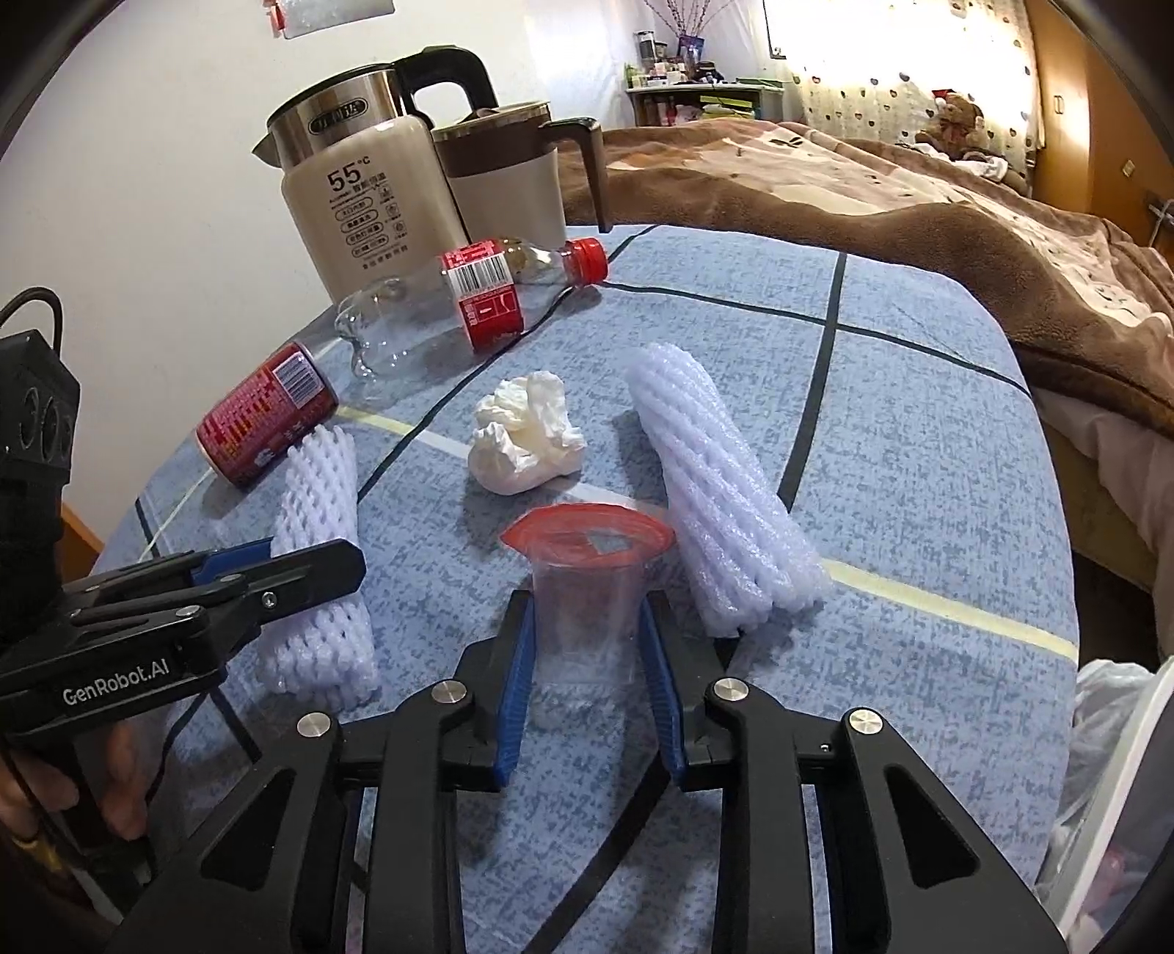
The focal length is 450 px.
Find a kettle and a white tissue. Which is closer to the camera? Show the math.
Kettle: pixel (365, 187), depth ≈ 25.1 cm
White tissue: pixel (527, 442), depth ≈ 15.0 cm
Compare the depths: 15.0 < 25.1
Closer: white tissue
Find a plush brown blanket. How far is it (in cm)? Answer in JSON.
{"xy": [662, 173], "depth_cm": 50.0}
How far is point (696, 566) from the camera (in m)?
0.114
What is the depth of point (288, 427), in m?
0.215
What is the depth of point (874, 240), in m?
0.340
